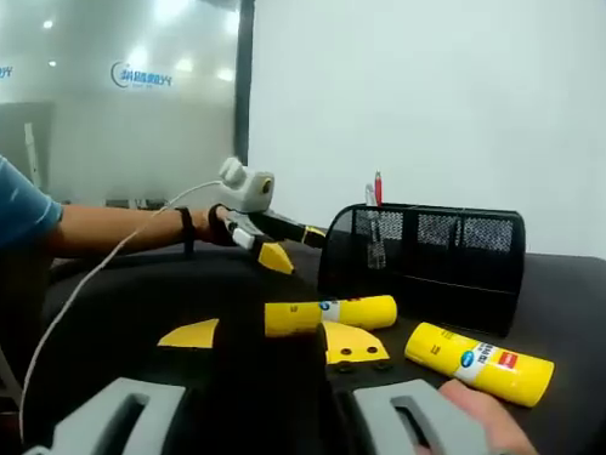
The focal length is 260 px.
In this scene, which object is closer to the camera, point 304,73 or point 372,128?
point 372,128

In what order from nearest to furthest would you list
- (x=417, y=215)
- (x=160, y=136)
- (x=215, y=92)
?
(x=417, y=215) < (x=160, y=136) < (x=215, y=92)

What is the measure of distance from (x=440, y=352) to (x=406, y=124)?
573mm

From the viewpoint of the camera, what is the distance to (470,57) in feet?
1.362

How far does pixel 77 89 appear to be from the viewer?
50.2 centimetres

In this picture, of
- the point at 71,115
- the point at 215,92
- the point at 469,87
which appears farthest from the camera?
the point at 215,92

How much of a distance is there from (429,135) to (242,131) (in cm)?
72.9

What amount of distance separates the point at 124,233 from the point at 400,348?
0.354m

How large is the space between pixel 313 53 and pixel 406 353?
0.867 meters

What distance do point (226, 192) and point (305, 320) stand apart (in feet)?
0.811

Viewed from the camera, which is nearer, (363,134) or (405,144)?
(405,144)

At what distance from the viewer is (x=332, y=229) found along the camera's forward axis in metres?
0.316

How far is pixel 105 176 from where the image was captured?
651 millimetres

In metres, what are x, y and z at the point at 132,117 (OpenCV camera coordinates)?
(-0.574, -0.371, 0.677)

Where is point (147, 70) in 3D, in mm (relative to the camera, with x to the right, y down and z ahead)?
(-546, -558, 670)

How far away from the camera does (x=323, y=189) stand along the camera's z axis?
30.45 inches

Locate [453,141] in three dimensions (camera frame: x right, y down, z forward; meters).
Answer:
(0.356, -0.188, 0.501)

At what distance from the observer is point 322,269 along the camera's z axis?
1.011 ft

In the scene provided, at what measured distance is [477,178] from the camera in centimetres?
47.5

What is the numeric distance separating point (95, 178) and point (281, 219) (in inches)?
27.01

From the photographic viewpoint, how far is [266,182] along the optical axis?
380 millimetres

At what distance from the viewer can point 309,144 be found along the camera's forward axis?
788 millimetres

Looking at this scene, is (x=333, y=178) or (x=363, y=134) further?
(x=333, y=178)
